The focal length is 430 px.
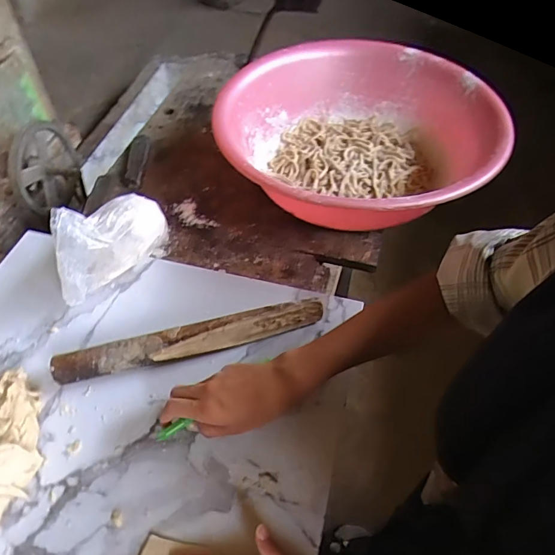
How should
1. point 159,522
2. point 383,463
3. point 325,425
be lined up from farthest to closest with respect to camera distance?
point 383,463 > point 325,425 > point 159,522

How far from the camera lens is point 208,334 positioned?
1.588 ft

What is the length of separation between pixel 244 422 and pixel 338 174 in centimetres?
41.3

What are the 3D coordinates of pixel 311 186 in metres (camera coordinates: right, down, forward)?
(0.054, -0.142, 0.669)

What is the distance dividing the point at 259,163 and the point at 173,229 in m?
0.184

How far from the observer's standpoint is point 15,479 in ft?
1.292

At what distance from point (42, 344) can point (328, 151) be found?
19.89 inches

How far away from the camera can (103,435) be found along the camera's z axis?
451 millimetres

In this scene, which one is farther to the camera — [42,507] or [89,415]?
[89,415]

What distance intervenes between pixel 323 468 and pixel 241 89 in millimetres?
561

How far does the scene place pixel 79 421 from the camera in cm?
46.1

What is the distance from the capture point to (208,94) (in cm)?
87.6

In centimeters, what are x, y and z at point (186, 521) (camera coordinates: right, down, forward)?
(-8.6, 23.0, 40.2)

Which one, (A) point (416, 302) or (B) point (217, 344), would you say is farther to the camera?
(B) point (217, 344)

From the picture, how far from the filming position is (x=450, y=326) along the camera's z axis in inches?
16.76

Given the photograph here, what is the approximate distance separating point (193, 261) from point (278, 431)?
0.882ft

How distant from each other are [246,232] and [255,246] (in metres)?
0.030

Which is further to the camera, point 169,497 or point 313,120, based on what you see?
point 313,120

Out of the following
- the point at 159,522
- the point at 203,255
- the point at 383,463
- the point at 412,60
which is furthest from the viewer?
the point at 383,463

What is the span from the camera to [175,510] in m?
0.406

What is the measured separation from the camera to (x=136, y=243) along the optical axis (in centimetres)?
55.8

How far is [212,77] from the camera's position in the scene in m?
0.918

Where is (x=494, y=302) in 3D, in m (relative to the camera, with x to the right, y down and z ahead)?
(0.184, 0.022, 0.362)
